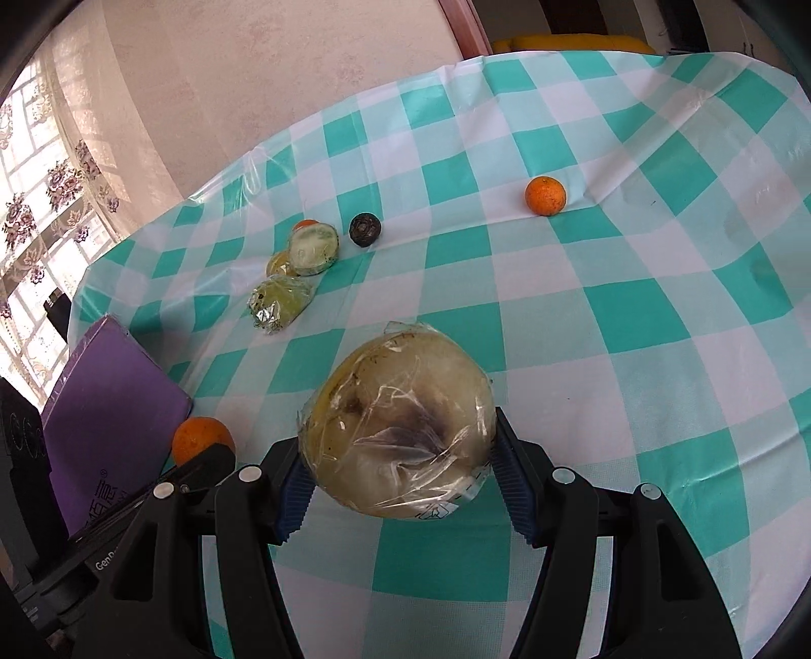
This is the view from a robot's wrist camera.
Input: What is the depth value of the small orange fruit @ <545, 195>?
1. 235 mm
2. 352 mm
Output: 1.
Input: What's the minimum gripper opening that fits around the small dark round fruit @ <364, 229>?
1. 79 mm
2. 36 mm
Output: 2.
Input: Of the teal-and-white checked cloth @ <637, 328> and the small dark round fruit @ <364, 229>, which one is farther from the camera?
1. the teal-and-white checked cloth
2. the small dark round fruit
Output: 2.
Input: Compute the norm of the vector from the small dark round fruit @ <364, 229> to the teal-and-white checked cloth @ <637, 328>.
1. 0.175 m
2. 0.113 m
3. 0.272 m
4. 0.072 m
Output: 3.
